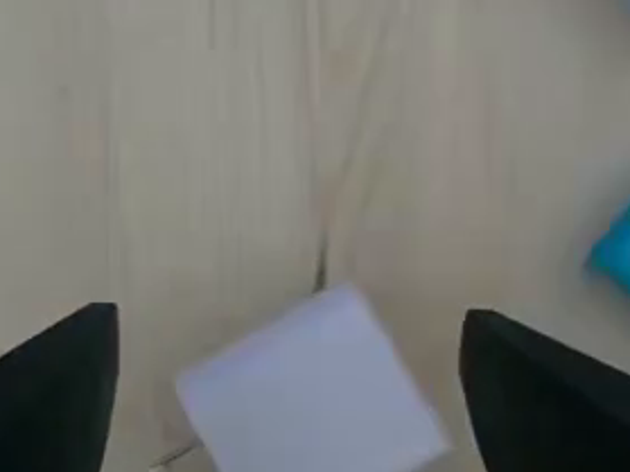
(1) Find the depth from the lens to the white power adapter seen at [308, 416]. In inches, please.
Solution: The camera is 5.8 inches from the white power adapter seen at [308, 416].
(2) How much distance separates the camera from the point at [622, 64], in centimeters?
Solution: I'd say 18.5 centimeters.
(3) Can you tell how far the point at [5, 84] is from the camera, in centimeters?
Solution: Looks like 17.6 centimeters.
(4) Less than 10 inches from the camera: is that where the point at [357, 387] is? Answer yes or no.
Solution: Yes
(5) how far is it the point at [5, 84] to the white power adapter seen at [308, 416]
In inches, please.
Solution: It comes to 4.3 inches.
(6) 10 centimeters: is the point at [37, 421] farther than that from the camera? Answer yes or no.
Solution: No
